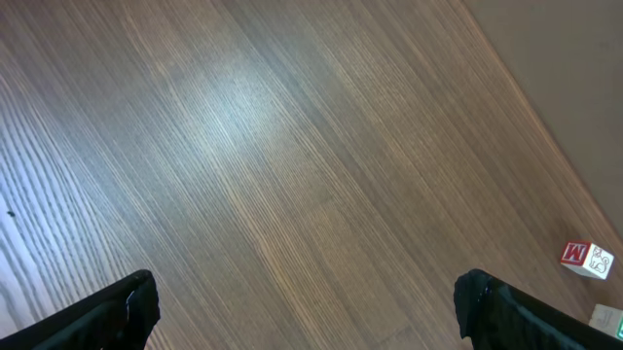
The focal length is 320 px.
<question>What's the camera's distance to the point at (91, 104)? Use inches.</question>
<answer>I'd say 13.3 in.</answer>
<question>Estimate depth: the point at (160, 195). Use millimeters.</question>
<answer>That's 334 mm.</answer>
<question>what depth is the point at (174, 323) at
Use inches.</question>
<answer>Close to 12.5 in.</answer>
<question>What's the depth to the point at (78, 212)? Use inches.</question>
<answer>Depth: 12.7 in.</answer>
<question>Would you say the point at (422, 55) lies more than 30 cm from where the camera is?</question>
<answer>Yes.</answer>
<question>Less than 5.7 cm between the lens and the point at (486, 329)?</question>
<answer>No.</answer>
